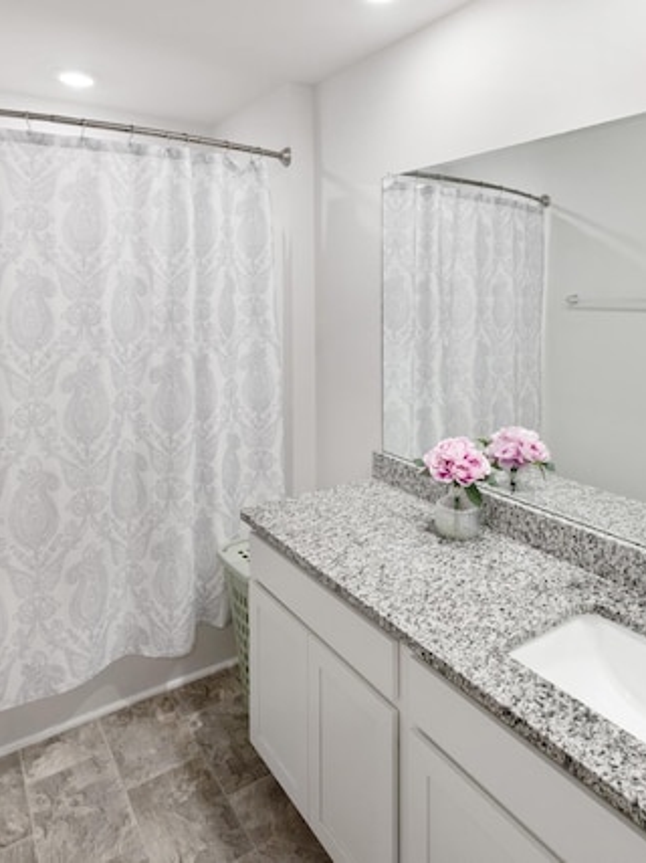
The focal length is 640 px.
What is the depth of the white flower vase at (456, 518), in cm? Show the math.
Endpoints: (456, 488), (456, 540)
Real span ≈ 14.3 cm
Apparent span = 540 - 488 = 52 px
Distance from the camera = focal length * real span / apparent span = 640 * 14.3 / 52 = 176.0 cm
